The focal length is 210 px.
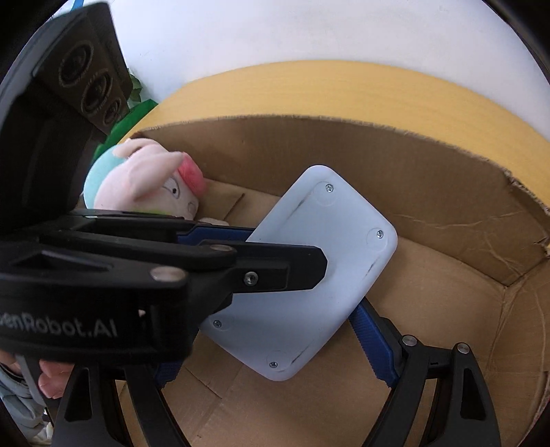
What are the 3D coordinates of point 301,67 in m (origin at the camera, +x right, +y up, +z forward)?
(0.058, 0.377, 0.351)

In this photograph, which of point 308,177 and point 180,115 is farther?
point 180,115

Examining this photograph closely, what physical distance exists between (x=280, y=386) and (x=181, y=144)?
0.703 ft

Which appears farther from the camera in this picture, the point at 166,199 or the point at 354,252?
the point at 166,199

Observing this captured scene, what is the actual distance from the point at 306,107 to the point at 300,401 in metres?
0.313

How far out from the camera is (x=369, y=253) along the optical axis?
9.4cm

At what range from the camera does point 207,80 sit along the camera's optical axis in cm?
50.9

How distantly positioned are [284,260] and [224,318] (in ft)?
0.143

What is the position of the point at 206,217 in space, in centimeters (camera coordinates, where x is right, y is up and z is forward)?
(-6.1, 1.8, 18.0)

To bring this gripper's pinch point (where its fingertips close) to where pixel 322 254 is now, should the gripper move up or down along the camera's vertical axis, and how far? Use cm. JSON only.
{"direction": "up", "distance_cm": 2.9}

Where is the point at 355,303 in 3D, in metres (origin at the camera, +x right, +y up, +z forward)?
(0.038, -0.032, 0.092)

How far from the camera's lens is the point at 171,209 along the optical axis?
5.18 inches

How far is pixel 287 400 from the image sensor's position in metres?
0.095

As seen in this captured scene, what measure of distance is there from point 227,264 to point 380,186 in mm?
96

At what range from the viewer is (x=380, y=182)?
0.107 m

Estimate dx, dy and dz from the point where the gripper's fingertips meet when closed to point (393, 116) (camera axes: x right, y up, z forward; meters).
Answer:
(0.143, 0.184, 0.067)

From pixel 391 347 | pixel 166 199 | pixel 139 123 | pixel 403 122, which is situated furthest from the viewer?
pixel 139 123

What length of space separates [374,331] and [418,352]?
0.023 m

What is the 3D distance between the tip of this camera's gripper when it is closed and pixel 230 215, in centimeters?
8.1

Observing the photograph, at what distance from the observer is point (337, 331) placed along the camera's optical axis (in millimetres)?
110

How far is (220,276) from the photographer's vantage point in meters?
0.065

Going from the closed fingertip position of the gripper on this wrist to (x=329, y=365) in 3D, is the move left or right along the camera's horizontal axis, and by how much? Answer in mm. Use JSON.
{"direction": "right", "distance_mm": 30}

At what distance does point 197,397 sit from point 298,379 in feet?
0.241

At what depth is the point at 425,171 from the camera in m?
0.083

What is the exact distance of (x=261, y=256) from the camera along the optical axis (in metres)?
0.078

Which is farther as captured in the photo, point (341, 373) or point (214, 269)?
point (341, 373)

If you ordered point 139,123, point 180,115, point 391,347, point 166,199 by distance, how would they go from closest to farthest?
point 391,347
point 166,199
point 180,115
point 139,123
